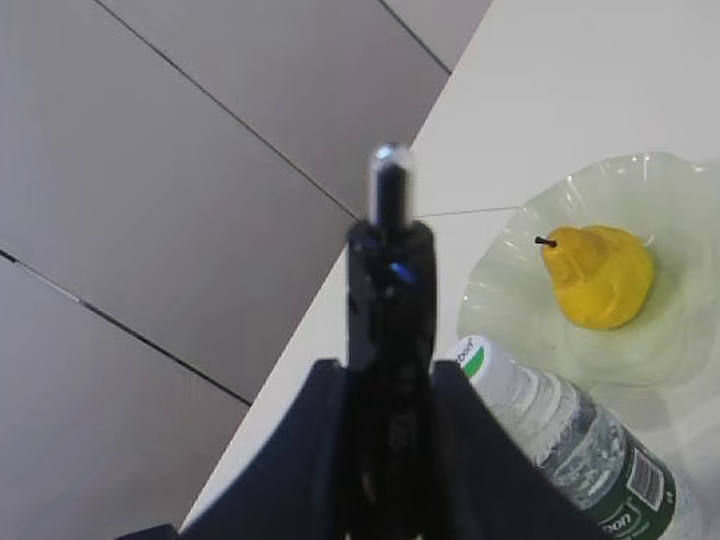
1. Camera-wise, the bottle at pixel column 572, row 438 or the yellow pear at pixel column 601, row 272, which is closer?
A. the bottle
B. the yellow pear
A
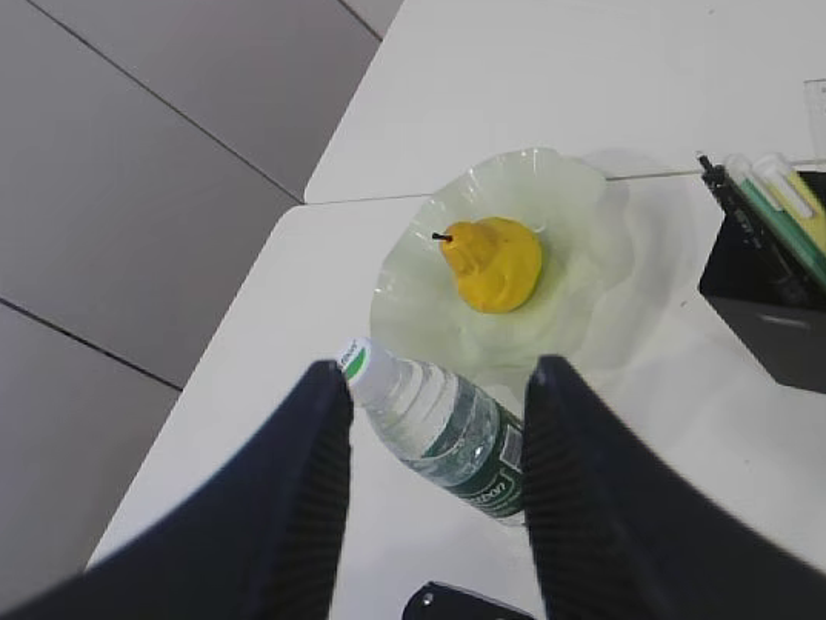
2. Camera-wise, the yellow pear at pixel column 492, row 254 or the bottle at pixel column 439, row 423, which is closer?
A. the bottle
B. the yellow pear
A
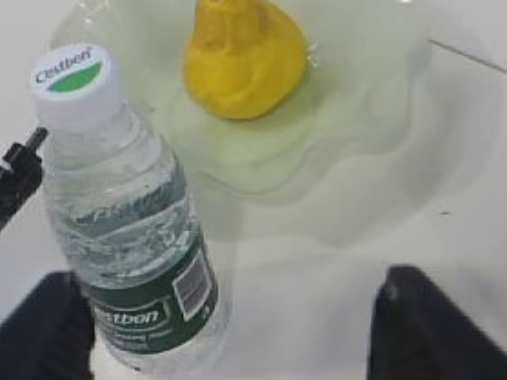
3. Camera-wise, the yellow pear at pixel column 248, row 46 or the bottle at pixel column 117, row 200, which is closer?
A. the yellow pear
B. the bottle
B
